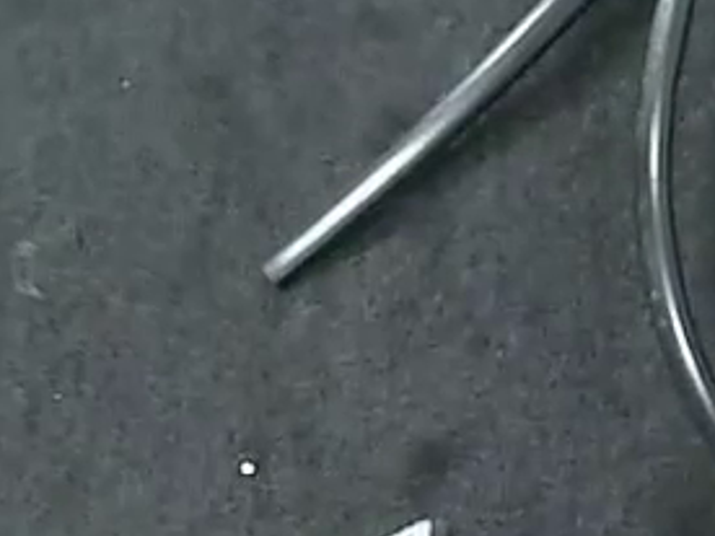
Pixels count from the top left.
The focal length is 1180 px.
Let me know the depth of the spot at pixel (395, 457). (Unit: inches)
6.5 inches
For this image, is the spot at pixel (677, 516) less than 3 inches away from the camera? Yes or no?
No
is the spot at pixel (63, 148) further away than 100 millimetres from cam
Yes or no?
Yes
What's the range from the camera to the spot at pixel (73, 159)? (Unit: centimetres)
20.7 centimetres
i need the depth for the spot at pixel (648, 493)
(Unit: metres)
0.147 metres
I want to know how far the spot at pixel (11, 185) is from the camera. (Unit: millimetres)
211 millimetres
